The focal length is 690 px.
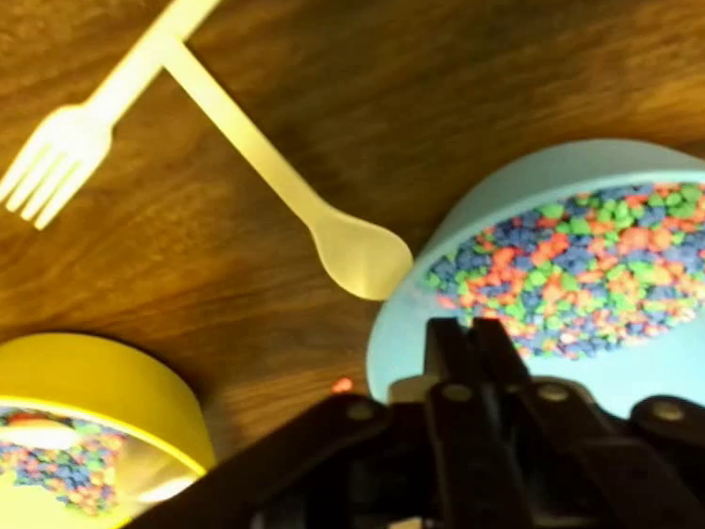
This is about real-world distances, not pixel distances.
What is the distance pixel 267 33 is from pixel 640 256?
6.51 inches

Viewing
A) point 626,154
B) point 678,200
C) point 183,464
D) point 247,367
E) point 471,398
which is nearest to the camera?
point 471,398

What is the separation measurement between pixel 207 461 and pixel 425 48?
0.706 ft

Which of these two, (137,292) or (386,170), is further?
(137,292)

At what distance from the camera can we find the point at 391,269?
0.305 m

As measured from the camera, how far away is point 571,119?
0.850ft

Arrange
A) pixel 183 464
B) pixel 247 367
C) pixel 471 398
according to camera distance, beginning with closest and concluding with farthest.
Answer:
pixel 471 398
pixel 183 464
pixel 247 367

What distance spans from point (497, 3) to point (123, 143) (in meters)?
0.149

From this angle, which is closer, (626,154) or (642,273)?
(626,154)

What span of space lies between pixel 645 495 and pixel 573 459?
12mm

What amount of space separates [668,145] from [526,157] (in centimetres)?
5.3

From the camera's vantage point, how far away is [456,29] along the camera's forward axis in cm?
23.8

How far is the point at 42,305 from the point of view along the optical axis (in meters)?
0.339

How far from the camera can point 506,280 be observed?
301mm

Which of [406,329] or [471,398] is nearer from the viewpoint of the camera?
[471,398]

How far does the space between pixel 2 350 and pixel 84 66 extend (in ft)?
0.523

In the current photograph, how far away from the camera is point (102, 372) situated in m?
0.318

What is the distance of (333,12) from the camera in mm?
235

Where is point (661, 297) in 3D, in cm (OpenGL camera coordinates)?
(13.0, -1.4, -29.5)

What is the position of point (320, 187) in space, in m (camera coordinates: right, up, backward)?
(-0.013, 0.031, -0.283)

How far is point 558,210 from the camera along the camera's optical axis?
0.886 feet

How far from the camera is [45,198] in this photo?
0.926ft

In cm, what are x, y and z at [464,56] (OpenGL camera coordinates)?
(3.9, 7.2, -24.4)
